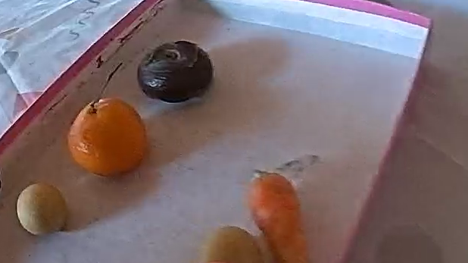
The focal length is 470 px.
The orange at <105, 140> is the target. Which way does the dark wrinkled fruit at <176, 71> have to move in the image to reach it, right or left?
a) right
b) left
b)
Does the dark wrinkled fruit at <176, 71> have a width below 2.8 cm?
a) No
b) Yes
a)
To get to the orange at <105, 140>, what vertical direction in the photo does the dark wrinkled fruit at <176, 71> need to move in?
a) down
b) up
a)
Would the orange at <105, 140> be narrow enough to fit between fingers spread 2 cm apart?
a) No
b) Yes
a)
